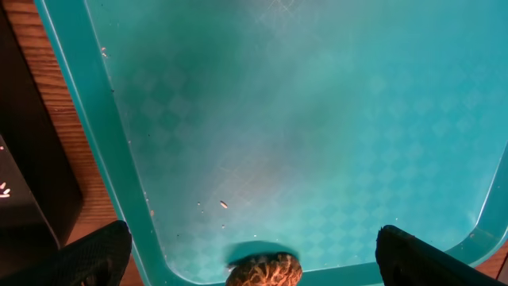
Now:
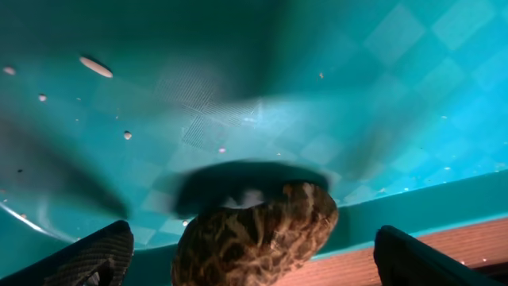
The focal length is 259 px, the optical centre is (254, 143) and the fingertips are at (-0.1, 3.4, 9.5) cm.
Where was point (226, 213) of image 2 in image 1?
[253, 264]
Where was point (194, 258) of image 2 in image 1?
[239, 281]
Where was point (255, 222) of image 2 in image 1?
[265, 268]
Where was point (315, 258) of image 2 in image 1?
out of view
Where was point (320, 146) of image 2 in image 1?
[294, 238]
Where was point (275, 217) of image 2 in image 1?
[274, 267]
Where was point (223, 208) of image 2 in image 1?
[250, 262]
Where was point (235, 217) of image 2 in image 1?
[257, 265]
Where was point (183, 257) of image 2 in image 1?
[234, 281]
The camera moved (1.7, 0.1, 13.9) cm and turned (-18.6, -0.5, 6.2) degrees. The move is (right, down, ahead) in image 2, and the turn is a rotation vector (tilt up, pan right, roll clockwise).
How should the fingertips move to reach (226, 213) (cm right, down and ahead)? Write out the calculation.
Match in image 1: (253, 264)
Lens distortion: small
With the camera's turn undone = (253, 264) rotated by (18.6, 0.5, -6.2) degrees = (263, 172)
Disparity in y = 172 − 213 = -41 px
Pixels from centre = 172 − 143 = 29 px
Depth = (focal length × move down − pixels from centre × move ahead) ÷ disparity = (259 × 0.1 − 29 × 13.9) ÷ (-41) = (25.9 − 403.1) ÷ (-41) = -377.2 ÷ (-41) = 9.2 cm
Right of the camera = (x − centre x) × depth ÷ focal length = (226 − 254) × 9.2 ÷ 259 = -1.0 cm
Down from the camera = (y − centre y) × depth ÷ focal length = (213 − 143) × 9.2 ÷ 259 = 2.5 cm
From the fingertips = (right, down, depth) − fingertips = (-1.0, 2.5, 9.2) − (-0.1, 3.4, 9.5) = (-0.9, -0.9, -0.3) cm
Between the fingers? yes
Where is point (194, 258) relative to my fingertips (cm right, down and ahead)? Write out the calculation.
Match in image 1: (239, 281)
Lens distortion: small
With the camera's turn undone = (239, 281) rotated by (18.6, 0.5, -6.2) degrees = (252, 187)
Disparity in y = 187 − 258 = -71 px
Pixels from centre = 187 − 143 = 44 px
Depth = (focal length × move down − pixels from centre × move ahead) ÷ disparity = (259 × 0.1 − 44 × 13.9) ÷ (-71) = (25.9 − 611.6) ÷ (-71) = -585.7 ÷ (-71) = 8.2 cm
Right of the camera = (x − centre x) × depth ÷ focal length = (194 − 254) × 8.2 ÷ 259 = -1.9 cm
Down from the camera = (y − centre y) × depth ÷ focal length = (258 − 143) × 8.2 ÷ 259 = 3.6 cm
From the fingertips = (right, down, depth) − fingertips = (-1.9, 3.6, 8.2) − (-0.1, 3.4, 9.5) = (-1.8, 0.2, -1.3) cm
Between the fingers? yes
